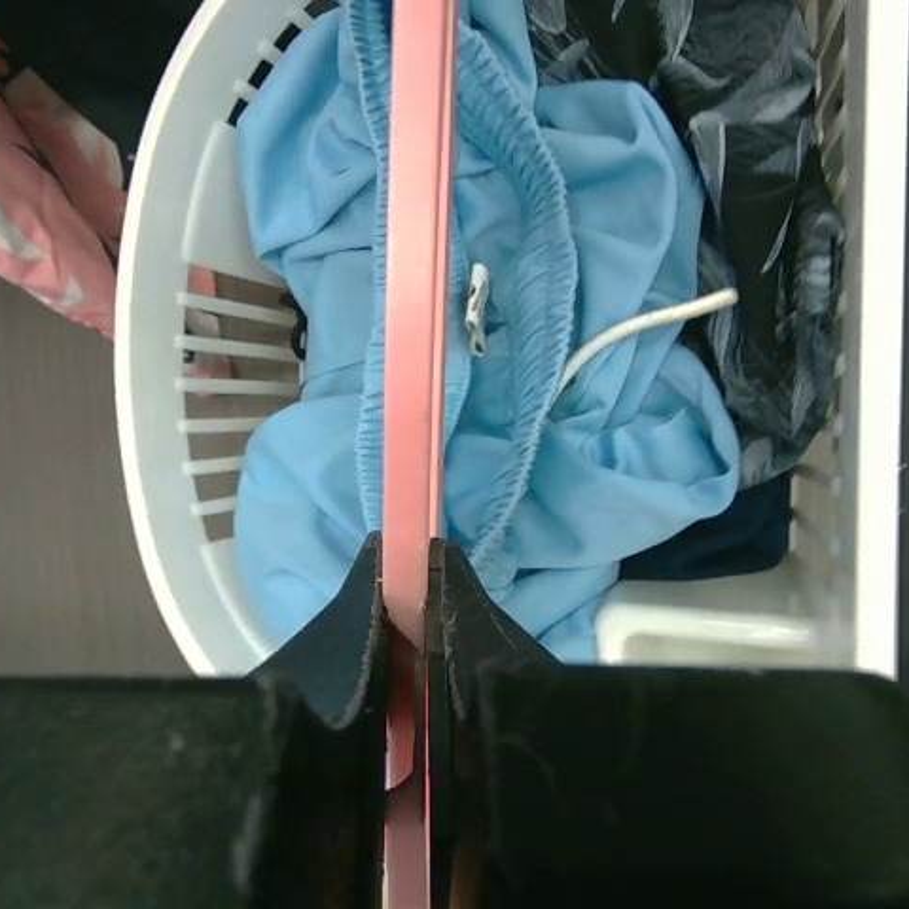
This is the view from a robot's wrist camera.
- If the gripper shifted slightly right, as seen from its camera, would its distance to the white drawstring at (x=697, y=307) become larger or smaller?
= smaller
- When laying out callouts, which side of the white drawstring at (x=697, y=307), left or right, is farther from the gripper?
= right
